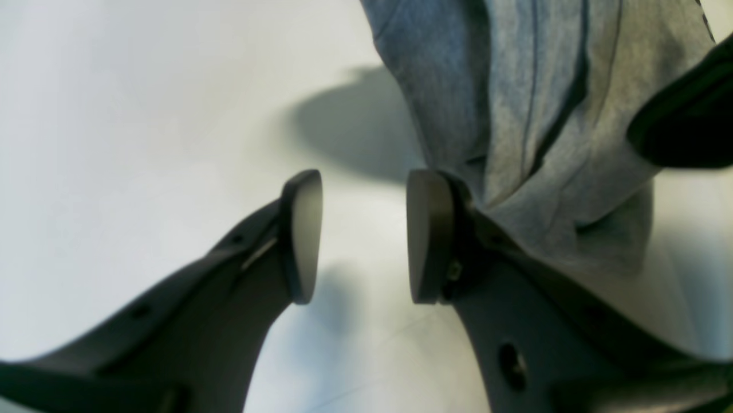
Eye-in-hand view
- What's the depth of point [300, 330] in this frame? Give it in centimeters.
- About 14.1 centimeters from the camera.
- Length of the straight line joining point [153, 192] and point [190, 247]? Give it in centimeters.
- approx 3.2 centimeters
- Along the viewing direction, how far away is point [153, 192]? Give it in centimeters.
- Approximately 14.6 centimeters.
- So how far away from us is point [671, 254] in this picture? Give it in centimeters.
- It's roughly 17.5 centimeters from the lens.
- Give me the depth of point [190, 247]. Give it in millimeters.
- 142 millimeters, roughly.
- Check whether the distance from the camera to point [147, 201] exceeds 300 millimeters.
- no
